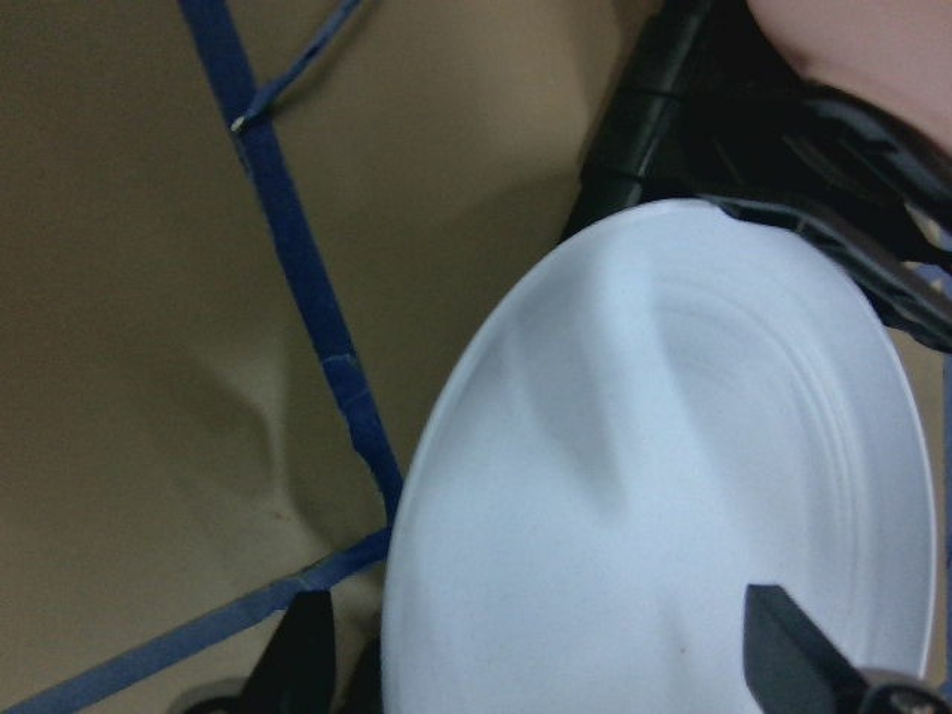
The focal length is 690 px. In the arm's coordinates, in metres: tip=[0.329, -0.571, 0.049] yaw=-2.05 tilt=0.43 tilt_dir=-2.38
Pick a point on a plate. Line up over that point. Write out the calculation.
Plate: pixel (676, 423)
Going straight down, the gripper lands at: (507, 576)
Offset right in the picture ≈ 0.062 m
Offset up in the picture ≈ 0.026 m
Picture right, in the arm's axes = (cos(yaw), sin(yaw)) = (cos(-2.05), sin(-2.05)) = (-0.461, -0.887)
Picture up, in the arm's axes = (-sin(yaw), cos(yaw)) = (0.887, -0.461)
Move = offset right * picture right + offset up * picture up = 0.062 * (-0.461, -0.887) + 0.026 * (0.887, -0.461) = (-0.006, -0.067) m
New position = tip + move = (0.329, -0.571) + (-0.006, -0.067) = (0.323, -0.638) m
Distance to move = sqrt((-0.006)^2 + (-0.067)^2) = 0.067 m
Already lined up (within 0.02 m)? 0.067 >= 0.02, so no
